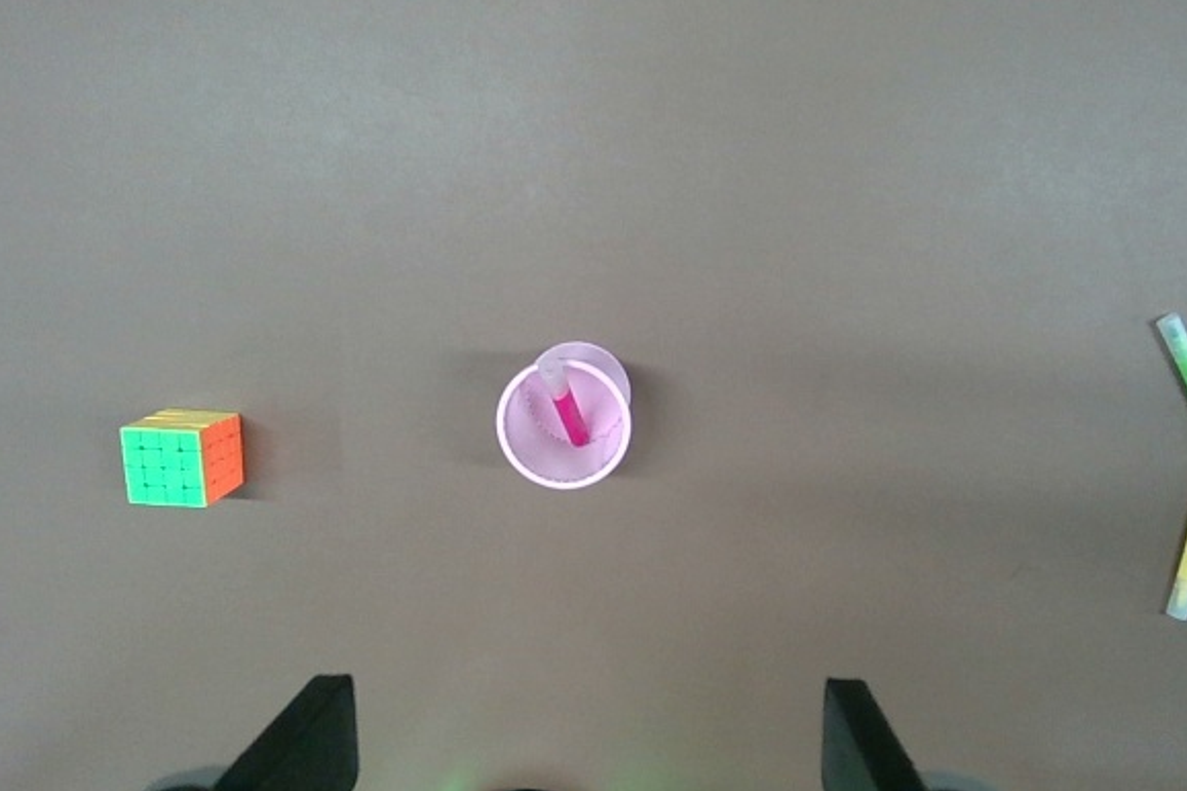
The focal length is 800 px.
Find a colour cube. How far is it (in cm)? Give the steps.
Position in the image: (179, 453)
Edge pixels: (182, 409), (182, 506)
Size in pixels = 506 - 409 = 97 px
Actual size ≈ 7.8 cm
Distance = focal length * actual size / size in pixels = 800 * 7.8 / 97 = 64.3 cm
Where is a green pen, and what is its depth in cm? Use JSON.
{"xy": [1171, 325], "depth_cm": 60.2}
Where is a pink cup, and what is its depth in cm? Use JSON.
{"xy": [541, 453], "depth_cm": 58.5}
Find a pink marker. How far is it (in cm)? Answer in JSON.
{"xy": [549, 366], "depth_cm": 54.0}
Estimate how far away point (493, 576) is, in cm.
67.3
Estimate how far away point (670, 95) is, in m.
0.576
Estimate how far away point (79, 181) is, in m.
0.603
